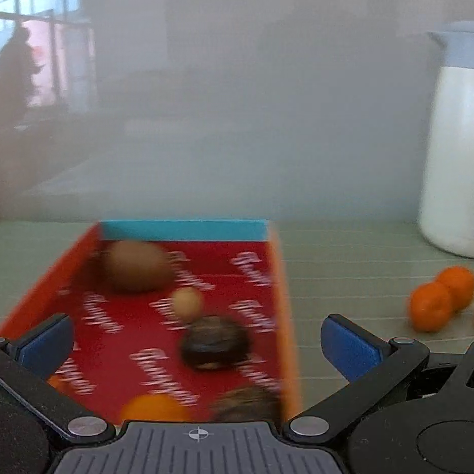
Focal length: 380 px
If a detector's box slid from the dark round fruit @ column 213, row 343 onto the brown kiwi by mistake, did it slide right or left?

left

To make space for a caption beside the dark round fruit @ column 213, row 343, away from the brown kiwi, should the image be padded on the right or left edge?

right

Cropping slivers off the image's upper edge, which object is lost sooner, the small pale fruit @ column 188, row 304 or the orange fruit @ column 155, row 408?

the small pale fruit

